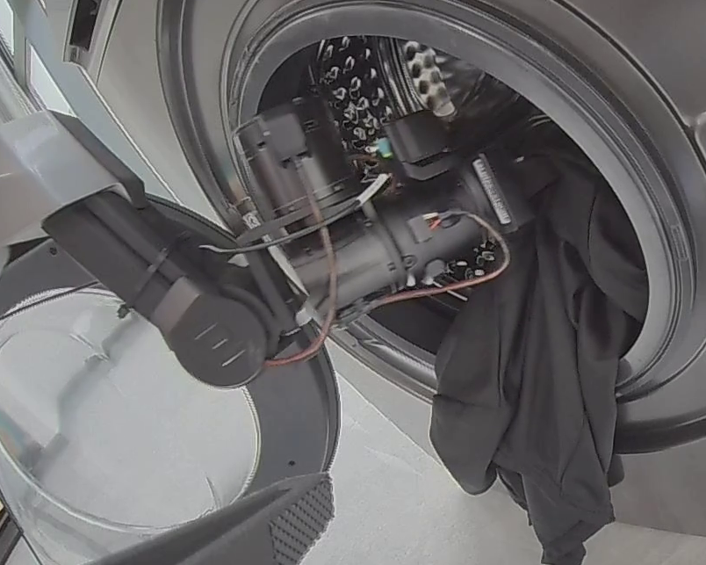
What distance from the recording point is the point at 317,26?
0.674 feet

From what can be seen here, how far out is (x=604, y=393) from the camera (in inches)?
10.50

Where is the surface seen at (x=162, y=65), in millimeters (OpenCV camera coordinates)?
(-143, -147, 315)

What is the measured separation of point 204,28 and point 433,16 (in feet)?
0.54

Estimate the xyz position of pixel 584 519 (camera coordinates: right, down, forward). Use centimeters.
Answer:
(16.9, 19.6, 30.9)

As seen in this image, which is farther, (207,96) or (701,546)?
(701,546)

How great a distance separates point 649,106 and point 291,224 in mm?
188

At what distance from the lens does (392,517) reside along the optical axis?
742 millimetres

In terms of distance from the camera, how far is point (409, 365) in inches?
17.54

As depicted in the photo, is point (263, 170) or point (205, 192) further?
point (205, 192)

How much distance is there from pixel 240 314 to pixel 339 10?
16.0cm

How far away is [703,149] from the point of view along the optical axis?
12.8 centimetres

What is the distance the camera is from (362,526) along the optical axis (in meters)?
0.77

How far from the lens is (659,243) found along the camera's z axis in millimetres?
166

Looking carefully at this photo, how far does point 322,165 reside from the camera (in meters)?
0.25

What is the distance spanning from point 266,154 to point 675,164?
19.9cm

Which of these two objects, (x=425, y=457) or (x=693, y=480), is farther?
(x=425, y=457)

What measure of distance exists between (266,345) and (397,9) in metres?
0.18

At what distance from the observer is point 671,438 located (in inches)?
10.46

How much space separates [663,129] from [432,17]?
3.99 inches

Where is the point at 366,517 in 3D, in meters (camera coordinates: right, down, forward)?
(0.003, 0.410, 0.781)

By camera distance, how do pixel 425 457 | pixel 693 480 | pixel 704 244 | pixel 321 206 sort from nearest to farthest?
pixel 704 244 → pixel 321 206 → pixel 693 480 → pixel 425 457

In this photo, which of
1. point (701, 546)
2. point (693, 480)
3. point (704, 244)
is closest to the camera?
point (704, 244)
